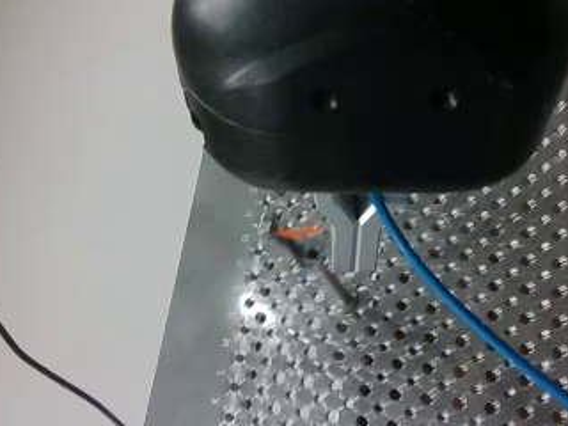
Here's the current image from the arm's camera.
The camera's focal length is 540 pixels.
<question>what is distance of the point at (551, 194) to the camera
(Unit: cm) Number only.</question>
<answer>36.7</answer>
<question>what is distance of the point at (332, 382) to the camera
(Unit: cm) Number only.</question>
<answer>36.0</answer>
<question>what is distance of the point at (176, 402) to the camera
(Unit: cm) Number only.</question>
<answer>38.2</answer>
